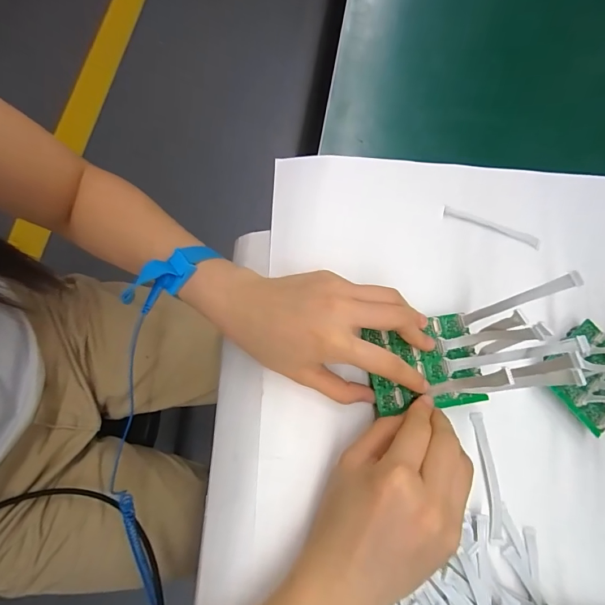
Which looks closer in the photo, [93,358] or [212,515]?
[212,515]

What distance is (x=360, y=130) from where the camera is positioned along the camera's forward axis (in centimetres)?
36.4

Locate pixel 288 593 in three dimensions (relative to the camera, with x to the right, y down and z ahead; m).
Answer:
(-0.008, 0.169, 0.223)

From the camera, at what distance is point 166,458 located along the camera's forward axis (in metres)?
0.506

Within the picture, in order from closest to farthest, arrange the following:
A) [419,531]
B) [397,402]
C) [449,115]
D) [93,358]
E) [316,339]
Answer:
1. [419,531]
2. [316,339]
3. [397,402]
4. [449,115]
5. [93,358]

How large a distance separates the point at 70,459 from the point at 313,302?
0.351 meters

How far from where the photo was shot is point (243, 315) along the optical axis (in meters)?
0.272

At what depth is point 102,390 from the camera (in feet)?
1.445

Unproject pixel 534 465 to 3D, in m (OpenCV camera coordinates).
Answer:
(0.184, 0.129, 0.304)

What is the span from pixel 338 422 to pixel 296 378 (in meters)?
0.048

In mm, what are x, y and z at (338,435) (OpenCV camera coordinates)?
(27, 99, 288)

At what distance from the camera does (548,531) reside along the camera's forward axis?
0.292 metres

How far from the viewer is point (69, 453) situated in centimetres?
41.9

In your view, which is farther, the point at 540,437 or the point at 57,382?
the point at 57,382

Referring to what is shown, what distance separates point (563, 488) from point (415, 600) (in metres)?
0.146

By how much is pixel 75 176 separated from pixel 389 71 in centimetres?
32.5

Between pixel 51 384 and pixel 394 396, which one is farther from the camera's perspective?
pixel 51 384

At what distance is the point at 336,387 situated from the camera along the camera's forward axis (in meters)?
0.280

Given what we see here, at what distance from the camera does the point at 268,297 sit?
0.271m

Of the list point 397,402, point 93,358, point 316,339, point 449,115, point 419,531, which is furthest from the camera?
point 93,358

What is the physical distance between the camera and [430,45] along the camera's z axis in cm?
42.1

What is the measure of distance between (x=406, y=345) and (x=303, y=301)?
9.3 cm

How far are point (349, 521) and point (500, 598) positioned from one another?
13.9cm
